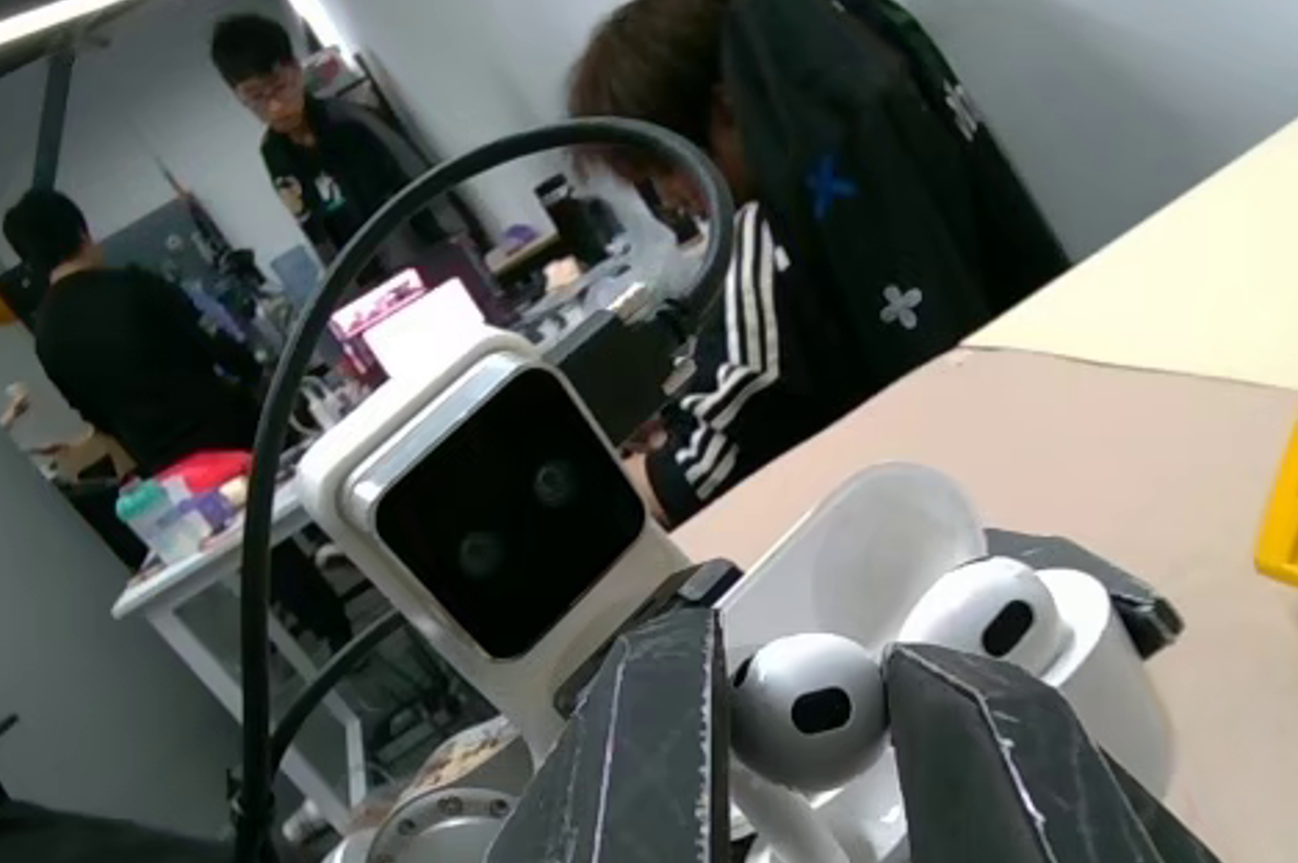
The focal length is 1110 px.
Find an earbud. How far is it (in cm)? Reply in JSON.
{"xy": [994, 609], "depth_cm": 13.9}
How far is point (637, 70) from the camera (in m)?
1.120
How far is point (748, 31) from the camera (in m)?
1.069
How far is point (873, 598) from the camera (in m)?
0.160
